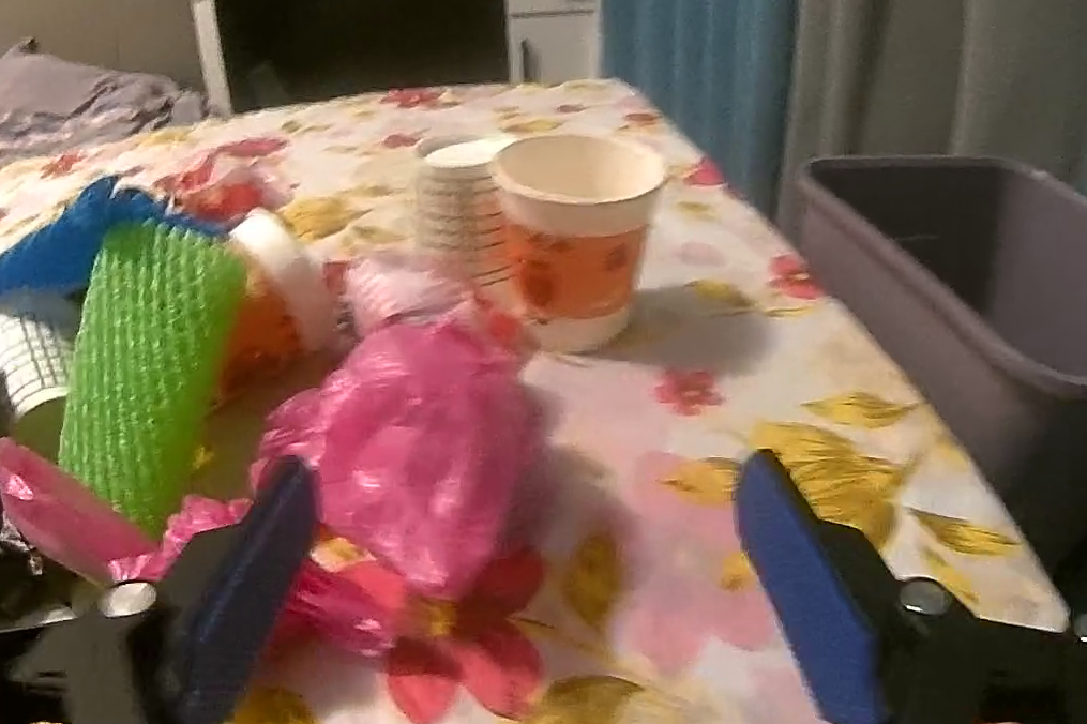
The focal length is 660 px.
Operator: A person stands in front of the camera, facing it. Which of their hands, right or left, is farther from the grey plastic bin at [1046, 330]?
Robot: right
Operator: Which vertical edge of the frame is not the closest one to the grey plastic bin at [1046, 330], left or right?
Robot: left
